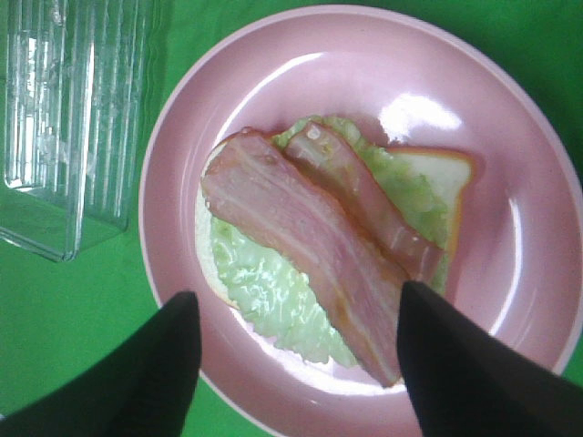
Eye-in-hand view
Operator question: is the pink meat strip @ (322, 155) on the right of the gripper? yes
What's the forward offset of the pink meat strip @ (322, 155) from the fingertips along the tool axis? roughly 8.3cm
